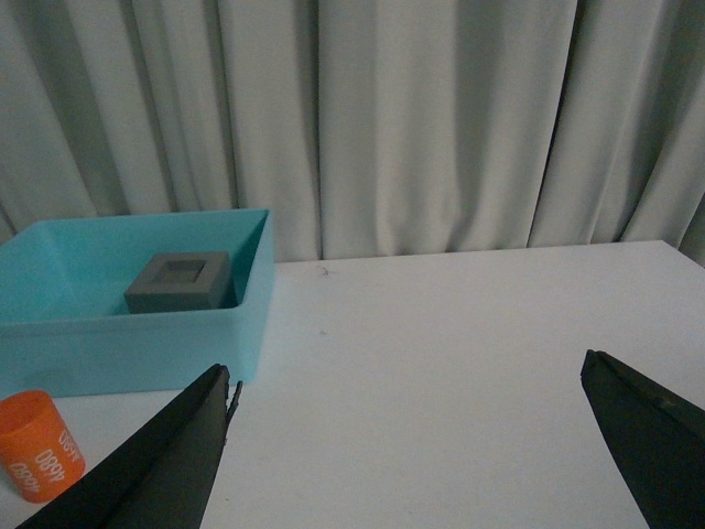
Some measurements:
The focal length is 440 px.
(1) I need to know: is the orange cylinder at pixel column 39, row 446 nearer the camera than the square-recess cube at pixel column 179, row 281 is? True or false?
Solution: true
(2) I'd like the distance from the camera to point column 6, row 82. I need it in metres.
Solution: 0.510 m
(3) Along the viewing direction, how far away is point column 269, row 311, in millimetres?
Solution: 574 mm
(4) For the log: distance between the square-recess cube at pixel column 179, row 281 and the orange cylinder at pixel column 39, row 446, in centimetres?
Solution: 20.1 cm
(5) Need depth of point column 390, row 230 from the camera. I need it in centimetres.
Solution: 67.8 cm
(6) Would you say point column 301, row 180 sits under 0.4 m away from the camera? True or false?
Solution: false
